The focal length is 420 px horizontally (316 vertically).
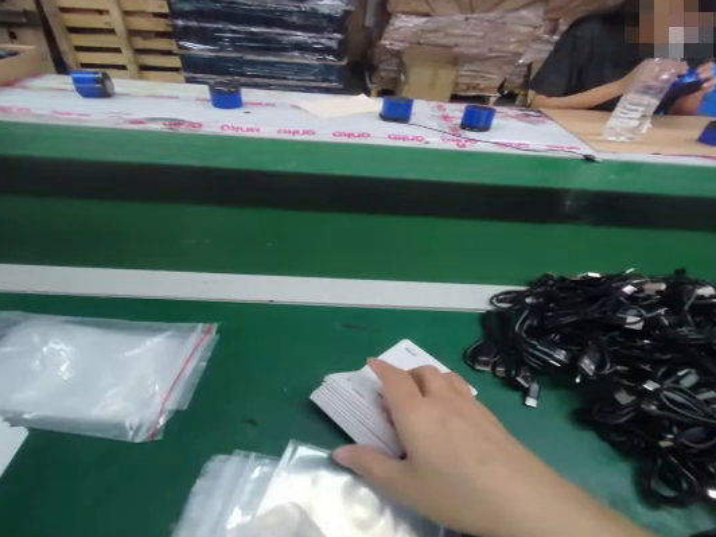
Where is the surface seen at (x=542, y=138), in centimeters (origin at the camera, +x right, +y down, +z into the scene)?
(35.1, -32.8, 76.2)

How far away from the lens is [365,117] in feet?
2.574

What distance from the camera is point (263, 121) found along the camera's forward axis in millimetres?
739

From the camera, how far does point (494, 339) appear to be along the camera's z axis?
0.357 m

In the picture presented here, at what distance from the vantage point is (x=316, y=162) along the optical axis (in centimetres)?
67.2

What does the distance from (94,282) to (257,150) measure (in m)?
0.394

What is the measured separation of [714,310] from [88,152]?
2.739 ft

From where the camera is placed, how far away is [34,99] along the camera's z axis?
74.2 centimetres

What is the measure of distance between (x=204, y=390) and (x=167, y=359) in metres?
0.041

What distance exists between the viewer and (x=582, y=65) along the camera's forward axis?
3.195 ft

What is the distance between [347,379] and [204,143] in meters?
0.577

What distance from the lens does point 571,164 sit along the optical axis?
0.714 meters

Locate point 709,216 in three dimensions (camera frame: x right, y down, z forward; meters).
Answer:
(0.606, -0.120, 0.699)

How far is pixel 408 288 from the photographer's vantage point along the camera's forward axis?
41.3cm

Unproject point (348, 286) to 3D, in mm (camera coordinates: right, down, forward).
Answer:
(-8, 22, 412)

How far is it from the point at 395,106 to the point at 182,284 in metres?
0.619

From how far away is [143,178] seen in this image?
26.03 inches

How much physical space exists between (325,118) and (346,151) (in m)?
0.156
